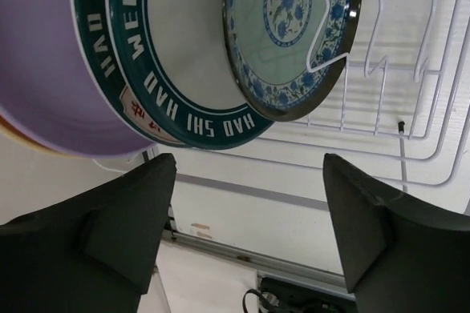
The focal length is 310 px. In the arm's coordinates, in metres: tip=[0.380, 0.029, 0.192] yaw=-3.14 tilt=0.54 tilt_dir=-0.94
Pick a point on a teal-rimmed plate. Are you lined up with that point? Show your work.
Teal-rimmed plate: at (148, 101)
Where the gripper would land: (290, 98)
Offset right in the picture ≈ -0.054 m
Offset up in the picture ≈ 0.021 m
Picture right, in the arm's axes = (cos(yaw), sin(yaw)) = (cos(-3.14), sin(-3.14)) = (-1.000, -0.002)
Picture up, in the arm's axes = (-sin(yaw), cos(yaw)) = (0.002, -1.000)
Move = offset right · picture right + offset up · picture up = -0.054 · (-1.000, -0.002) + 0.021 · (0.002, -1.000) = (0.054, -0.021) m
Goal = tip + move = (0.380, 0.029) + (0.054, -0.021) = (0.434, 0.008) m
Length of the move = √(0.054² + (-0.021)²) = 0.058 m
Lined up (within 0.02 m)? 0.058 ≥ 0.02, so no
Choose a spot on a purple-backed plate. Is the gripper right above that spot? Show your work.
Purple-backed plate: at (40, 49)
Where the gripper would land: (290, 98)
Offset right in the picture ≈ -0.132 m
Offset up in the picture ≈ 0.041 m
Picture right, in the arm's axes = (cos(yaw), sin(yaw)) = (cos(-3.14), sin(-3.14)) = (-1.000, -0.002)
Picture up, in the arm's axes = (-sin(yaw), cos(yaw)) = (0.002, -1.000)
Move = offset right · picture right + offset up · picture up = -0.132 · (-1.000, -0.002) + 0.041 · (0.002, -1.000) = (0.132, -0.041) m
Goal = tip + move = (0.380, 0.029) + (0.132, -0.041) = (0.512, -0.012) m
Length of the move = √(0.132² + (-0.041)²) = 0.138 m
Lined up (within 0.02 m)? 0.138 ≥ 0.02, so no
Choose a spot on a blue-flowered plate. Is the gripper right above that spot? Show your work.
Blue-flowered plate: at (281, 17)
Where the gripper would land: (290, 98)
Offset right in the picture ≈ -0.009 m
Offset up in the picture ≈ 0.054 m
Picture right, in the arm's axes = (cos(yaw), sin(yaw)) = (cos(-3.14), sin(-3.14)) = (-1.000, -0.002)
Picture up, in the arm's axes = (-sin(yaw), cos(yaw)) = (0.002, -1.000)
Move = offset right · picture right + offset up · picture up = -0.009 · (-1.000, -0.002) + 0.054 · (0.002, -1.000) = (0.009, -0.054) m
Goal = tip + move = (0.380, 0.029) + (0.009, -0.054) = (0.389, -0.025) m
Length of the move = √(0.009² + (-0.054)²) = 0.055 m
Lined up (within 0.02 m)? 0.055 ≥ 0.02, so no
